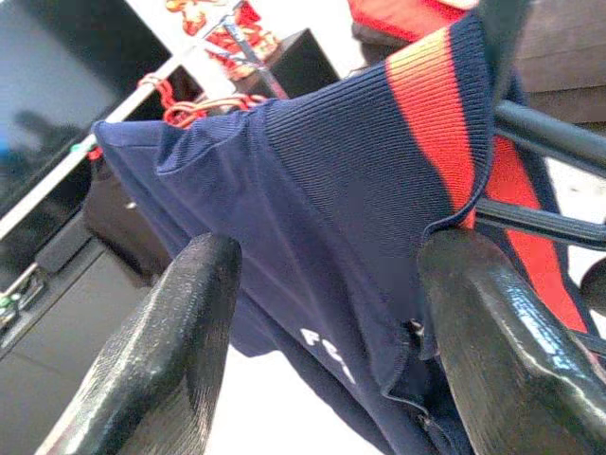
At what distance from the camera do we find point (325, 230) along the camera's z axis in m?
0.124

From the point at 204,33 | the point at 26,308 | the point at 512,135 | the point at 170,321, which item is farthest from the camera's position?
the point at 26,308

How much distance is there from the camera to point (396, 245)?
0.374ft

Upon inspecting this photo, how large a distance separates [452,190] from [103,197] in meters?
0.870

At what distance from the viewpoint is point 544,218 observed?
0.093 metres

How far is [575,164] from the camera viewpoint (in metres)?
0.079

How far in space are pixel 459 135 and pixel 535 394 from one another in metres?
0.053

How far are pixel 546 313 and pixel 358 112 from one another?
5.8cm

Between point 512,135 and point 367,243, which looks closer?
point 512,135

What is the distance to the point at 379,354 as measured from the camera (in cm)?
16.8

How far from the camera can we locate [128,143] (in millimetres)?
171

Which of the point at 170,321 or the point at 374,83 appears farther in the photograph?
the point at 374,83

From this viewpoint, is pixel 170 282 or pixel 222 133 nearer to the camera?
pixel 170 282

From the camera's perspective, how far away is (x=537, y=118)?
8.0 centimetres

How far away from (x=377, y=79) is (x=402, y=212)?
36 millimetres

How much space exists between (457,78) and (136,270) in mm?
973

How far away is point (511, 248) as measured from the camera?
106 millimetres

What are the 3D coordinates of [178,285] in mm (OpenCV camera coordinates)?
(-23, 11, 69)

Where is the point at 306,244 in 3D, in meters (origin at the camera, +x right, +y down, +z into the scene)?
(0.000, 0.006, 0.132)

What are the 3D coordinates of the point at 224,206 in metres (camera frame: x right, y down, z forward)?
(-0.030, -0.007, 0.144)

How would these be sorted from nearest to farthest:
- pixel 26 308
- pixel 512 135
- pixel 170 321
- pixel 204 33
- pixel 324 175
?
1. pixel 170 321
2. pixel 512 135
3. pixel 324 175
4. pixel 204 33
5. pixel 26 308

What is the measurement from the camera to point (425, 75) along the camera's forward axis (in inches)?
3.14

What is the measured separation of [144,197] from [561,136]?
16.4cm
